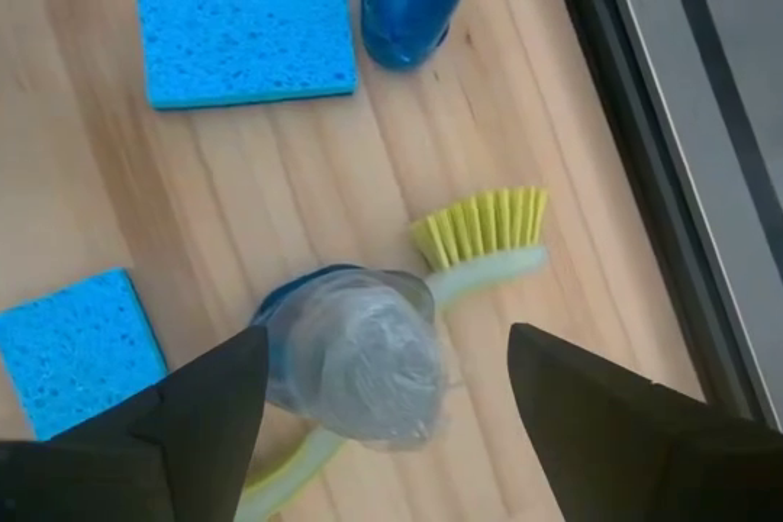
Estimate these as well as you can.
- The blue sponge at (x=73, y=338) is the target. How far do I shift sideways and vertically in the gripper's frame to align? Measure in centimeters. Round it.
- Left: 14 centimeters, down: 5 centimeters
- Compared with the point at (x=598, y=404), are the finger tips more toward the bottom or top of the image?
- Top
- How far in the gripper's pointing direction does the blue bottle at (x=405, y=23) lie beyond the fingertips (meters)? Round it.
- Roughly 0.14 meters
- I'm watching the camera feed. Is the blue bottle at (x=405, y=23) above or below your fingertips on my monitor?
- Above
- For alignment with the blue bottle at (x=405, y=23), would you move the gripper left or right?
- Right
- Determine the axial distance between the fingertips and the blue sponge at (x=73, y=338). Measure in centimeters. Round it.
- Roughly 9 centimeters
